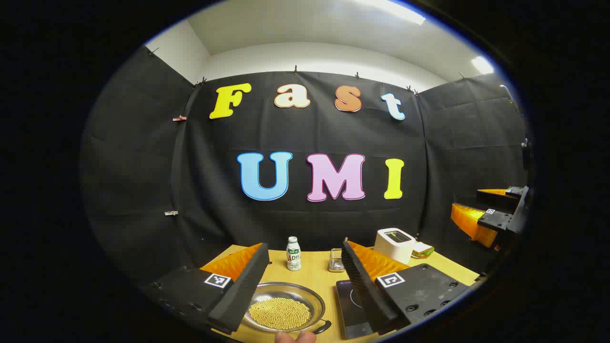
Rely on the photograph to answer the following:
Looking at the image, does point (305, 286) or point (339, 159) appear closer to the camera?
point (305, 286)

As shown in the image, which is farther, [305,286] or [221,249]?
[221,249]

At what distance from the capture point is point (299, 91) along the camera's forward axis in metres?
0.907

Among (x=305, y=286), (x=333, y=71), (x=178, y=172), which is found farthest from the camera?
(x=333, y=71)

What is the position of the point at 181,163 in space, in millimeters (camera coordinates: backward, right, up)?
(-810, -858, 97)

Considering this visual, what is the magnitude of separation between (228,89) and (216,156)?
1.981 feet

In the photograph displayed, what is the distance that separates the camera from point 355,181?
89.5 centimetres

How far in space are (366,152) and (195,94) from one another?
4.686 ft

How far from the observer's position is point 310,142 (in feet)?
2.956

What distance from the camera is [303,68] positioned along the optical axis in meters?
0.943

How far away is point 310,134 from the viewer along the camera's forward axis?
2.960 ft

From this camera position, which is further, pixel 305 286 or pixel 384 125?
pixel 384 125

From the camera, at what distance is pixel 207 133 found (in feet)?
2.817

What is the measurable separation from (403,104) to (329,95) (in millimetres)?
634

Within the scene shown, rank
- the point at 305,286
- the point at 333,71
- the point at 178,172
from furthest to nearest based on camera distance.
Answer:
the point at 333,71, the point at 178,172, the point at 305,286

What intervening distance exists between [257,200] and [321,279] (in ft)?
2.012

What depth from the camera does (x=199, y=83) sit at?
852mm

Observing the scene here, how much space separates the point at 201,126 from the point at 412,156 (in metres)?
1.521

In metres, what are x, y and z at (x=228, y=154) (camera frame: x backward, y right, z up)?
(-0.871, -0.478, 0.152)

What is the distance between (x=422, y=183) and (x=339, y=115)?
0.818 metres

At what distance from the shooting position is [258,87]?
899 mm

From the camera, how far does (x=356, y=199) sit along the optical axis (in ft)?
2.915

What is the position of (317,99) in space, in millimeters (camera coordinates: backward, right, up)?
(-910, 89, 582)
